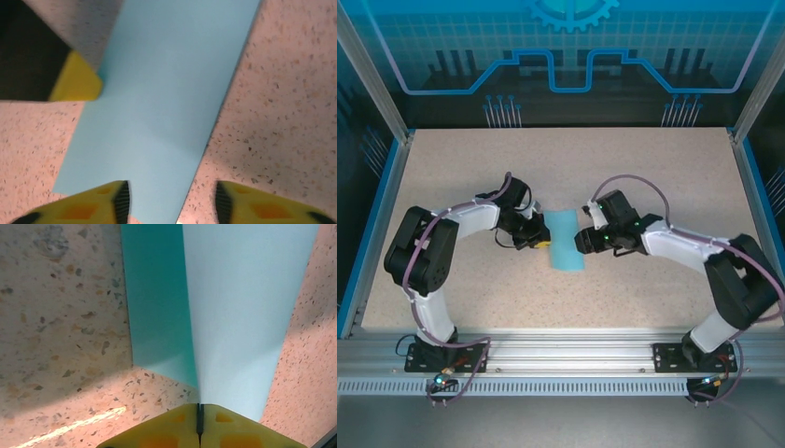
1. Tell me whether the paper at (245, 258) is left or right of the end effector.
right
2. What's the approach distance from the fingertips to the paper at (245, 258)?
4.0 centimeters
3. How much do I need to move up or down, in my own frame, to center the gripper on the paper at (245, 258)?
up: 4.6 centimeters
